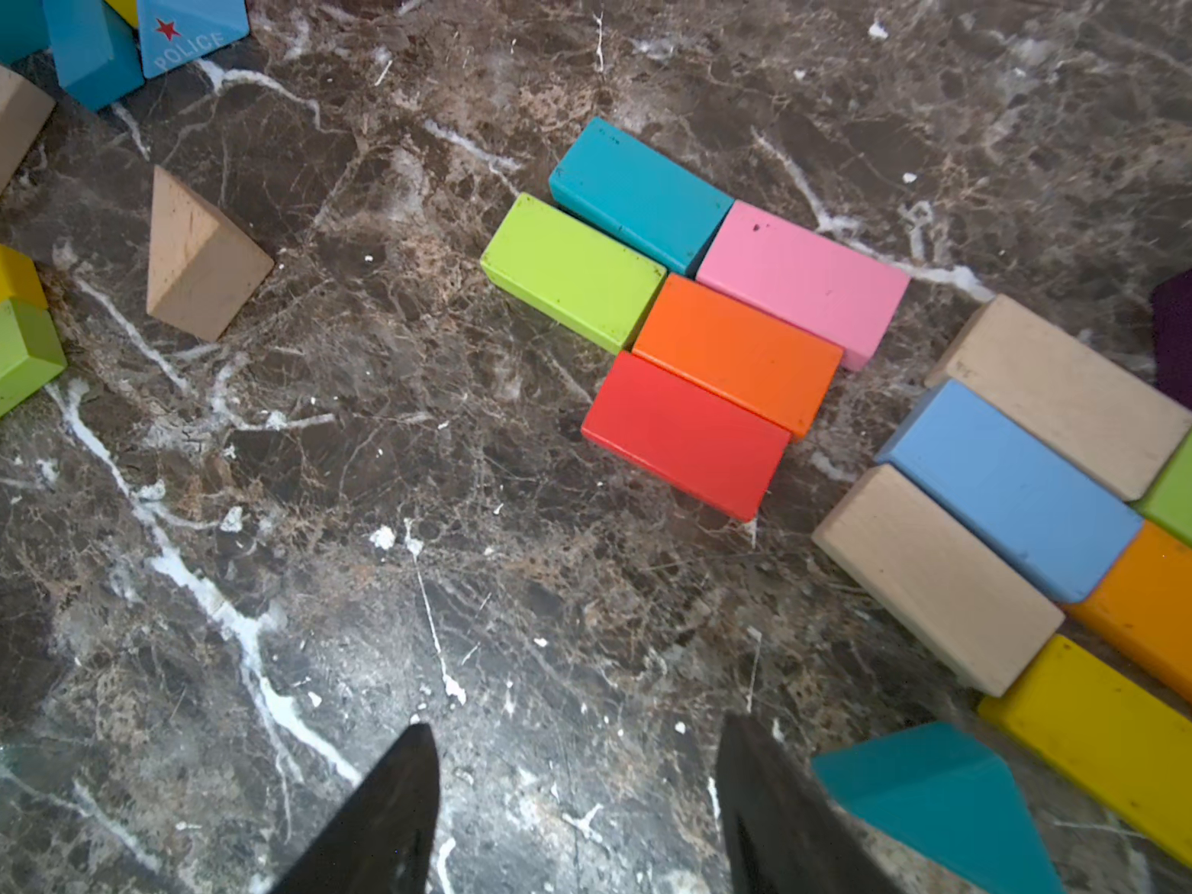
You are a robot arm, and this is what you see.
[request] How broad is the building blocks seen at <714, 349>?
[reply] 1 in.
[request] Which is further into the scene, the adjacent teal wedge seen at <936, 801> or the building blocks seen at <714, 349>?
[reply] The building blocks.
[request] please estimate depth for the marble seen at <406, 555>
[reply] 7 in.
